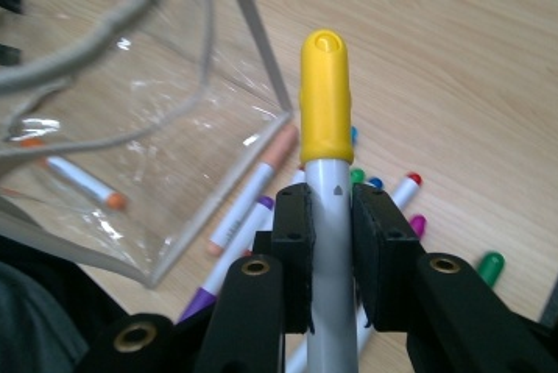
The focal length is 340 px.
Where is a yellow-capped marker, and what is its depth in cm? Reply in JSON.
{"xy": [324, 97], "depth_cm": 12.4}
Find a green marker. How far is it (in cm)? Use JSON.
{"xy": [490, 269], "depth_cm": 25.0}
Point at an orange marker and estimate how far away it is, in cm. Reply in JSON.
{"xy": [100, 191], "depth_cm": 29.7}
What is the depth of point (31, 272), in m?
0.35
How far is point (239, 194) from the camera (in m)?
0.30
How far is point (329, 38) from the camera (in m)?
0.13
